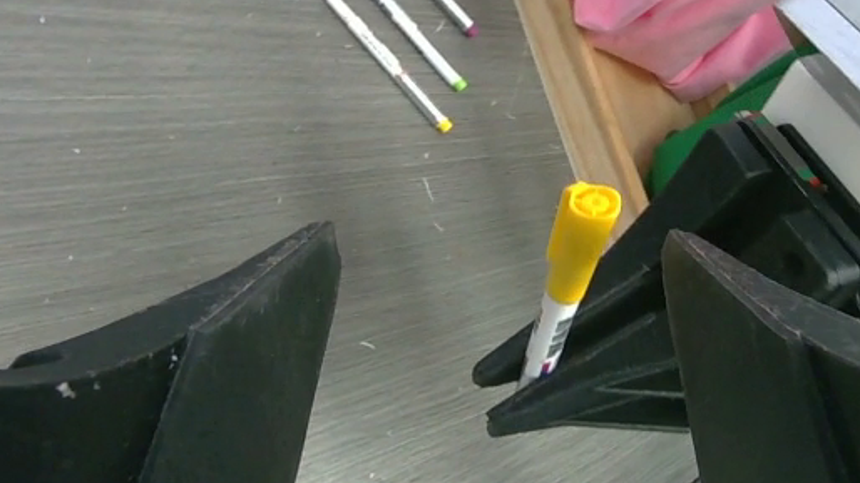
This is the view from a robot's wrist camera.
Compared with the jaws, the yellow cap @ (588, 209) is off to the right.
